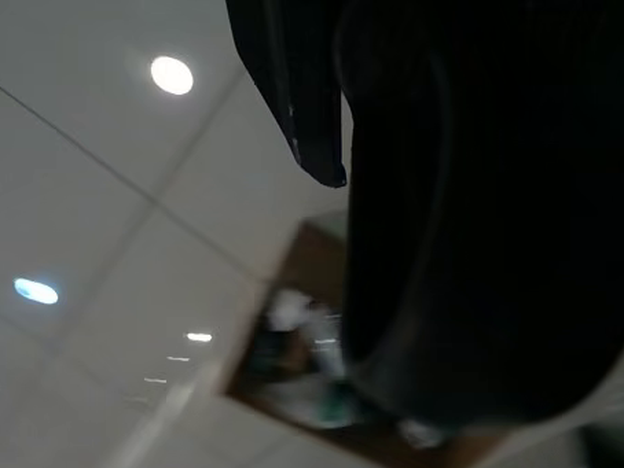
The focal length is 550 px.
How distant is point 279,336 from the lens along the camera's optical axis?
3.052 ft

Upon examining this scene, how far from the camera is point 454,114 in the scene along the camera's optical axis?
6.5 cm

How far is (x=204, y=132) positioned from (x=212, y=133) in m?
0.01

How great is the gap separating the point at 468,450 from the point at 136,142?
30.72 inches

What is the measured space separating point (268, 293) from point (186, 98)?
32.9 centimetres

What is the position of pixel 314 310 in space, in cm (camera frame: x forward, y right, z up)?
(85.7, 0.5, -12.0)

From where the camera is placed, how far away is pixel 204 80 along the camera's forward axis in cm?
84.1

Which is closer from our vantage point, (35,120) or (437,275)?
(437,275)

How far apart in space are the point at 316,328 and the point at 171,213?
341mm

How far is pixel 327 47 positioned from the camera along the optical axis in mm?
75

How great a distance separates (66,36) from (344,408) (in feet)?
2.36

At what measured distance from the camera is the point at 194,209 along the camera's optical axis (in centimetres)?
96.7

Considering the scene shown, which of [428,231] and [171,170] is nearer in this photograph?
[428,231]

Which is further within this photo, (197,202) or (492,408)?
(197,202)

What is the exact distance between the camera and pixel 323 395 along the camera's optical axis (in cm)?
88.2

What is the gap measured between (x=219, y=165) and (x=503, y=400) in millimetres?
867

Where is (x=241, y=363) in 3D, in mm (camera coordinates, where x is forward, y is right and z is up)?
(919, -117, -216)

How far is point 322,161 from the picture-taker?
101 millimetres

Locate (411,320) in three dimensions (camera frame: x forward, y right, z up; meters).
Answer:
(0.069, 0.013, -0.011)

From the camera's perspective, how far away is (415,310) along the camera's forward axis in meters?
0.07

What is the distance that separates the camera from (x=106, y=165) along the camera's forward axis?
960mm
